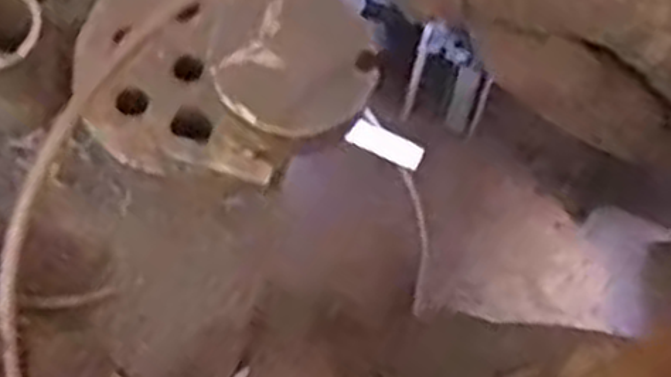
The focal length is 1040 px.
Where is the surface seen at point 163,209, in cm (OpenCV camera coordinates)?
(-8.4, 1.0, 50.1)

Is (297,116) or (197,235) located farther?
(197,235)

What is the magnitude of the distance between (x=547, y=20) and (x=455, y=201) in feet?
3.27

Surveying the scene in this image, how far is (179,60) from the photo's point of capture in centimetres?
48.4

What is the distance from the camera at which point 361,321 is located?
133.4 cm

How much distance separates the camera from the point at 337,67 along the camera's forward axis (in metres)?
0.45

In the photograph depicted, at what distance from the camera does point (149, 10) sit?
489 millimetres

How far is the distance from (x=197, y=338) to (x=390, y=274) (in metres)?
0.87

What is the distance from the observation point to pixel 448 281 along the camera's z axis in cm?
131.6

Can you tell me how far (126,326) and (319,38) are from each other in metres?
0.16

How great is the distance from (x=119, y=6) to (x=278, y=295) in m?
0.86

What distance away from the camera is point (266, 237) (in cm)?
130.4

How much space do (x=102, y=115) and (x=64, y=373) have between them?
0.12 m

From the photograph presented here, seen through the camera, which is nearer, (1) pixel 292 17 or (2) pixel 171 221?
(1) pixel 292 17

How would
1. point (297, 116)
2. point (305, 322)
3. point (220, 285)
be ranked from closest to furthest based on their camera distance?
point (297, 116), point (220, 285), point (305, 322)

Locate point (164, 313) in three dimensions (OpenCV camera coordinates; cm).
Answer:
(-8.0, 5.9, 48.5)

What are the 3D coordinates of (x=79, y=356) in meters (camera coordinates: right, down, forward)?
(-0.118, 0.078, 0.474)

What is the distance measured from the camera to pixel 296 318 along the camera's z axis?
1.32 metres

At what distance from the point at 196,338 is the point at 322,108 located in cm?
12.5

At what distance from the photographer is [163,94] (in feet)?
1.57

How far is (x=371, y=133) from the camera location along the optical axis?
118.0cm

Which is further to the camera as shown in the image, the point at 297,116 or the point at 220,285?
the point at 220,285

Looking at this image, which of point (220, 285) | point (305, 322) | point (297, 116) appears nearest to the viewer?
point (297, 116)
